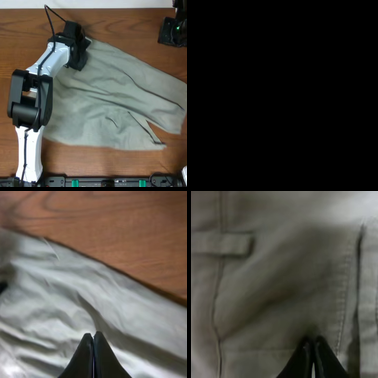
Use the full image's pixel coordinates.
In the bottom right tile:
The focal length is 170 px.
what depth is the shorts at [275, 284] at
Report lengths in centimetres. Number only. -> 9.4
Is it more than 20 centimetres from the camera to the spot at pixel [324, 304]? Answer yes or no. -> no
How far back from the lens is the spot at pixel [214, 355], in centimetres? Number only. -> 10.4
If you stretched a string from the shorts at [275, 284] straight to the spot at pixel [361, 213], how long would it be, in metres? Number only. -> 0.059
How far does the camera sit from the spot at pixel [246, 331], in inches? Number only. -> 3.9
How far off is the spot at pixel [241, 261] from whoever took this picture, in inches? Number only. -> 3.8
